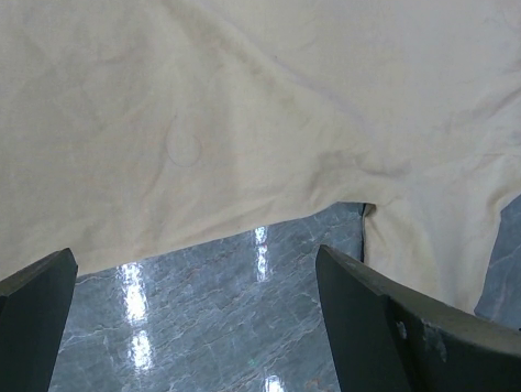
1. How much lateral travel brings the tool tip in line with the tan cloth @ 120,101 in mm? Answer in JSON. Count left as positive.
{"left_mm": 42}
2. How far must the jaws travel forward to reach the level of the tan cloth @ 120,101 in mm? Answer in JSON.
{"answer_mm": 116}
